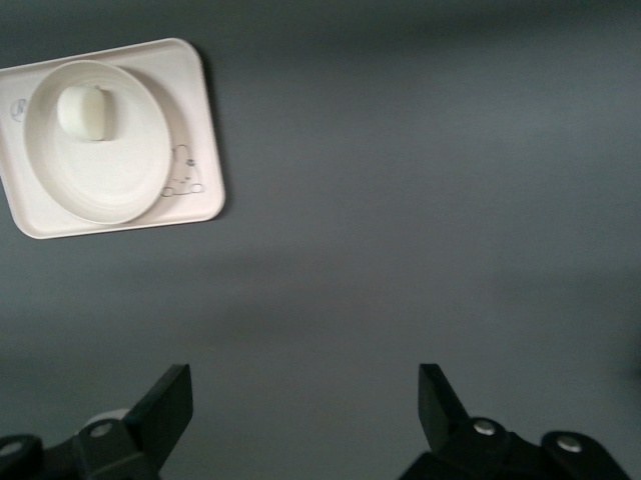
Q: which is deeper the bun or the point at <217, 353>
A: point at <217, 353>
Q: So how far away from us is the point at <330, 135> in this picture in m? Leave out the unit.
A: 0.467
